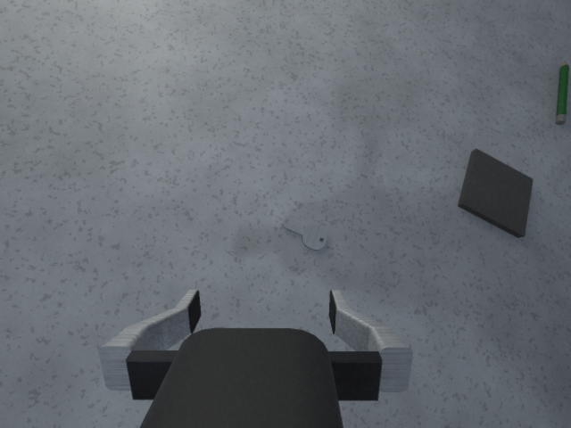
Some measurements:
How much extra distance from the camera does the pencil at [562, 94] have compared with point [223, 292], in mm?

153mm, approximately.

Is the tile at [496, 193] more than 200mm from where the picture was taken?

Yes.

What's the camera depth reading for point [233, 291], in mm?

It's about 251mm away.

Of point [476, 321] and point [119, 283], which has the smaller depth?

Pretty sure it's point [119, 283].

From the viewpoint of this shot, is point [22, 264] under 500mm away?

Yes.

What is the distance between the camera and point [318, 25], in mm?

Close to 360mm.

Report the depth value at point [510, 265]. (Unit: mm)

Point [510, 265] sits about 314mm away.

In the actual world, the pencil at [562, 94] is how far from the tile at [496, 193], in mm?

Estimated: 215mm.

